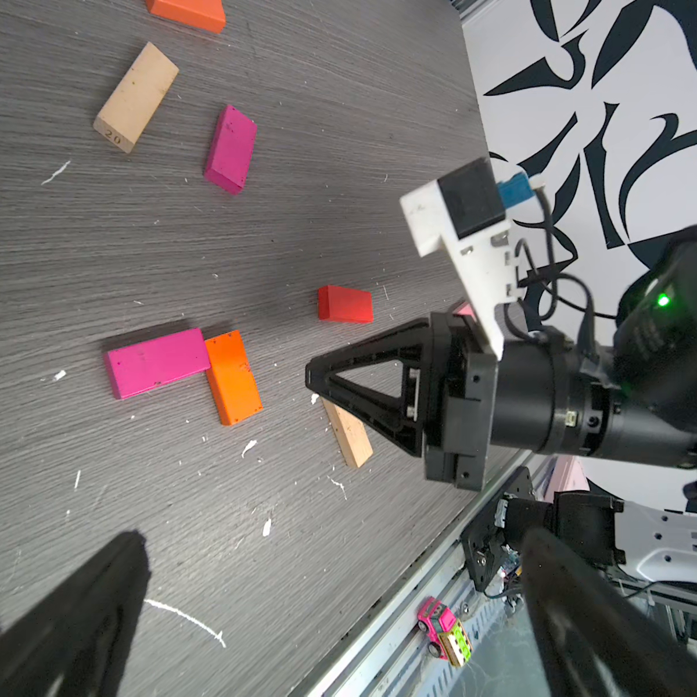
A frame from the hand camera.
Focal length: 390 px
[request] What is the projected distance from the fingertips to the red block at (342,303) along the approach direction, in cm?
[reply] Something like 28 centimetres.
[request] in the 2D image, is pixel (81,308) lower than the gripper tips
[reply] No.
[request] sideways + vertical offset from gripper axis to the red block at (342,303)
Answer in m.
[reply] Move the gripper 0.02 metres to the right and 0.05 metres down.
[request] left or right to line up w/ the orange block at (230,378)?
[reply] From what I can see, left.
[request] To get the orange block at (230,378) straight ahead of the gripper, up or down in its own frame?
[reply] The gripper should go down.
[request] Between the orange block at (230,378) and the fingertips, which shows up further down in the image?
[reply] The fingertips are further down in the image.
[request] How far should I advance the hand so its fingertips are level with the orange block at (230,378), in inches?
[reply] 7 inches or so.
